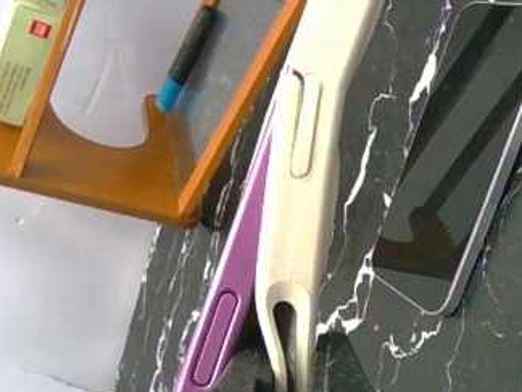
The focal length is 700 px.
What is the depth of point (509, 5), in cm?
31.6
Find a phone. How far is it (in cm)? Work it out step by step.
Position in the image: (506, 33)
Endpoints: (406, 297), (517, 3)
Apparent span = sqrt((517 - 406)^2 + (297 - 3)^2) = 314 px
Actual span ≈ 14.6 cm
Depth = focal length * actual span / apparent span = 700 * 14.6 / 314 = 32.5 cm
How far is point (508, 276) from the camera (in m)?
0.301
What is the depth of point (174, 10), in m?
0.703
